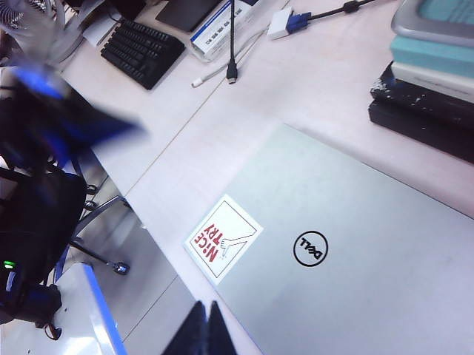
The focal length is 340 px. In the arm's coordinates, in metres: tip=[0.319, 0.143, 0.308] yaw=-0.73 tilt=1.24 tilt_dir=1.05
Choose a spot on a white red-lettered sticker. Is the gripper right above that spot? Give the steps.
White red-lettered sticker: at (221, 238)
Where the gripper would land: below the image
Offset right in the image ≈ -0.179 m
Offset up in the image ≈ 0.173 m
Image right, in the arm's axes = (cos(yaw), sin(yaw)) = (cos(-0.73), sin(-0.73)) = (0.745, -0.667)
Image up, in the arm's axes = (-sin(yaw), cos(yaw)) = (0.667, 0.745)
Move = offset right · image right + offset up · image up = -0.179 · (0.745, -0.667) + 0.173 · (0.667, 0.745) = (-0.018, 0.248) m
Target = tip + move = (0.319, 0.143) + (-0.018, 0.248) = (0.301, 0.391) m
Distance to move = √((-0.018)² + 0.248²) = 0.249 m
Lined up (within 0.02 m)? 0.249 ≥ 0.02, so no
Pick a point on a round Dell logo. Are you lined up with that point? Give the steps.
Round Dell logo: at (309, 248)
Where the gripper would land: below the image
Offset right in the image ≈ -0.057 m
Offset up in the image ≈ 0.133 m
Image right, in the arm's axes = (cos(yaw), sin(yaw)) = (cos(-0.73), sin(-0.73)) = (0.745, -0.667)
Image up, in the arm's axes = (-sin(yaw), cos(yaw)) = (0.667, 0.745)
Move = offset right · image right + offset up · image up = -0.057 · (0.745, -0.667) + 0.133 · (0.667, 0.745) = (0.046, 0.137) m
Target = tip + move = (0.319, 0.143) + (0.046, 0.137) = (0.365, 0.280) m
Distance to move = √(0.046² + 0.137²) = 0.145 m
Lined up (within 0.02 m)? 0.145 ≥ 0.02, so no
